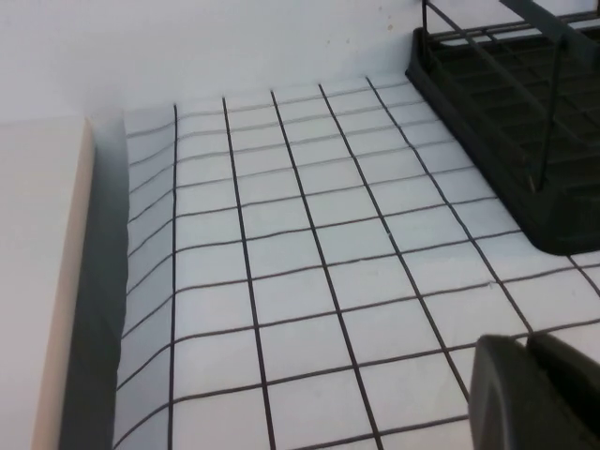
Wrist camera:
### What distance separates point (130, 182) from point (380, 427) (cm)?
31.0 cm

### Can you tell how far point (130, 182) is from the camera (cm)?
49.3 cm

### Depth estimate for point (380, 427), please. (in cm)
28.9 cm

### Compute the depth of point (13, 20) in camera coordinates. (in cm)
50.7 cm

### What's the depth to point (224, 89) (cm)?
58.9 cm

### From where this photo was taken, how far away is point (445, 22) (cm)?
58.5 cm

